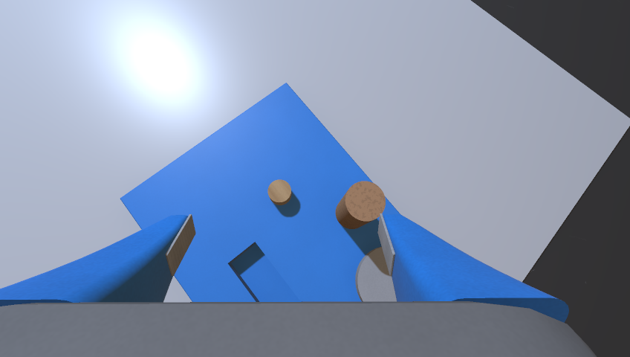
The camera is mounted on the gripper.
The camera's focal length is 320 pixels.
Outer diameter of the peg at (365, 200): 2 cm
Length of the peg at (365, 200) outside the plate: 4 cm
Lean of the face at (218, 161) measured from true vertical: 90°
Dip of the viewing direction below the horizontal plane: 76°
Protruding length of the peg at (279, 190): 1 cm
